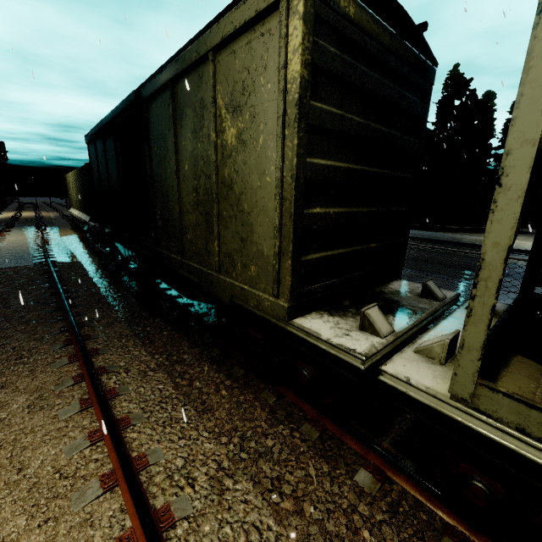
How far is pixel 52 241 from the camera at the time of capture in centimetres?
1609

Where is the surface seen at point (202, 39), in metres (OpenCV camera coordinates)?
(-0.87, -2.96, 3.46)

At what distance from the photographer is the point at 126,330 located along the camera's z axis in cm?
604

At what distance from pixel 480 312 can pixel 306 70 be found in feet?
8.19

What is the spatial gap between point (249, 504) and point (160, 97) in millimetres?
6076

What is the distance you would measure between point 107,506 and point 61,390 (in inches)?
86.6

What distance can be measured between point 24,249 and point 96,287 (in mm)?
8660

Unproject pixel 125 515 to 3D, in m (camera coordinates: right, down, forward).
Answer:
(-1.34, 2.25, 2.49)

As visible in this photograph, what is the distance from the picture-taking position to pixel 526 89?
145cm

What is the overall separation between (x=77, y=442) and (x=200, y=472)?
1538 millimetres

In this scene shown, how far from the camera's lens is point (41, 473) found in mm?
2854

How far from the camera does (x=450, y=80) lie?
2714 cm

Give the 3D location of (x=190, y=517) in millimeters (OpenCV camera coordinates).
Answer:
(-737, 2272, 2494)

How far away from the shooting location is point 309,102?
264cm

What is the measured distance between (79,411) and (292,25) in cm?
509

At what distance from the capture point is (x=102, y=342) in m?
5.39

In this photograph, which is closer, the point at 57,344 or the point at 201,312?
the point at 57,344

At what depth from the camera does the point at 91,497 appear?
2613 mm

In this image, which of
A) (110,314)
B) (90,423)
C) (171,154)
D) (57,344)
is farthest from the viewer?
(110,314)

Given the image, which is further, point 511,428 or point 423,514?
point 423,514

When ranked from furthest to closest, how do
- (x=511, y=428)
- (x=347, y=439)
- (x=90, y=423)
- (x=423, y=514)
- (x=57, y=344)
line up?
(x=57, y=344), (x=90, y=423), (x=347, y=439), (x=423, y=514), (x=511, y=428)

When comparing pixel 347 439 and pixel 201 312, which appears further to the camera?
pixel 201 312

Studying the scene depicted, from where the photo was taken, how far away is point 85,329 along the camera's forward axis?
5812 millimetres
